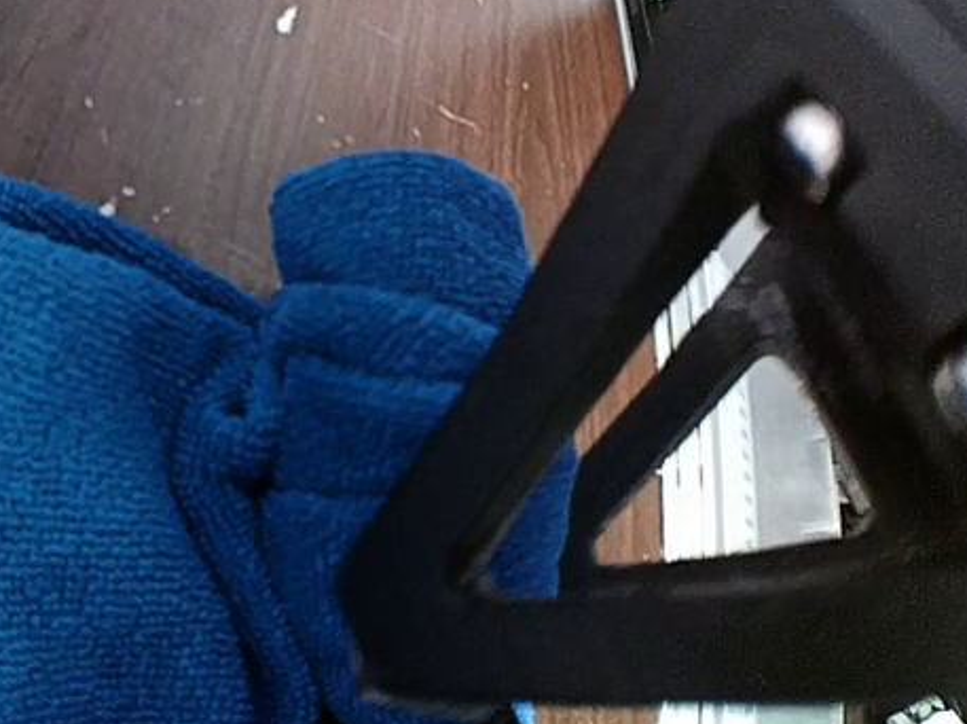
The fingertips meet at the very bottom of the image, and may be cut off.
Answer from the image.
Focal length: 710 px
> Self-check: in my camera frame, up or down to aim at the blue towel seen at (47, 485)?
Direction: up.
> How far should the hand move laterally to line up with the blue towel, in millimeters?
42 millimetres to the left, approximately.
